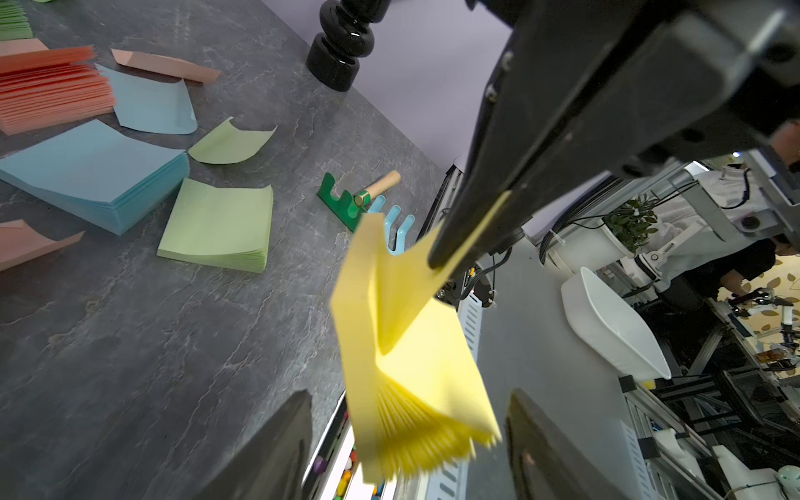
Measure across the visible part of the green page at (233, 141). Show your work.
Actual size ≈ 5.1 cm
Opposite edges: (220, 124), (246, 159)
Size in the image = √((246 - 220)² + (159 - 124)²) = 44 px
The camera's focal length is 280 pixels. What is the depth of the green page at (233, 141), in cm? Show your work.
Distance from the camera = focal length × actual size / size in the image = 280 × 5.1 / 44 = 32.5 cm
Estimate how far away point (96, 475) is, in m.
0.148
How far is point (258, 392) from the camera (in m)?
0.209
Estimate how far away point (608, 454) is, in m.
0.414
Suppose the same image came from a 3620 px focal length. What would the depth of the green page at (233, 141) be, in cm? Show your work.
Distance from the camera = focal length × actual size / size in the image = 3620 × 5.1 / 44 = 419.6 cm
